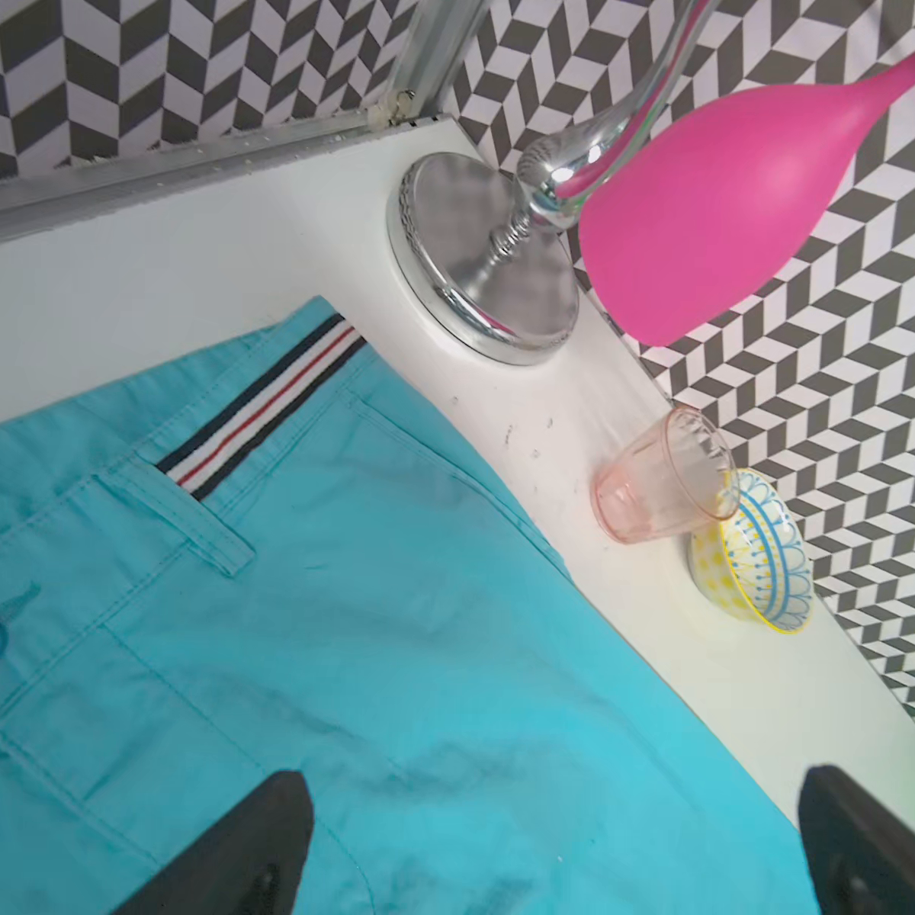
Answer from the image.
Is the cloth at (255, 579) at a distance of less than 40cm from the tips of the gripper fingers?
yes
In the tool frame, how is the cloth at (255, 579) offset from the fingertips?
left 12cm, down 5cm, forward 12cm
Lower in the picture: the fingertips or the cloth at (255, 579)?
the fingertips
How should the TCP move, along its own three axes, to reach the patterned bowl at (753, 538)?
right 21cm, down 16cm, forward 32cm
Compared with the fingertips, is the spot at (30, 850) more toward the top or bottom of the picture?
bottom
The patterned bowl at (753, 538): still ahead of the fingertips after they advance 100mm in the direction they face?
yes
